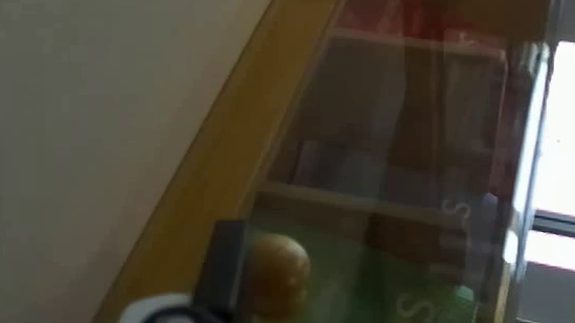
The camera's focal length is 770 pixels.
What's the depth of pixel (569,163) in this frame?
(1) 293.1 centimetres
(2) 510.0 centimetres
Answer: 1
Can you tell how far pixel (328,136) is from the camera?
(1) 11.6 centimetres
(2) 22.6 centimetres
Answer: 2
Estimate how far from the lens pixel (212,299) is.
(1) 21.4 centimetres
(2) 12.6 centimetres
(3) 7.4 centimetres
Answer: 2
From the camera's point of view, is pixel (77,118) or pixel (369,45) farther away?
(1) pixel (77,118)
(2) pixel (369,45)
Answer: 2
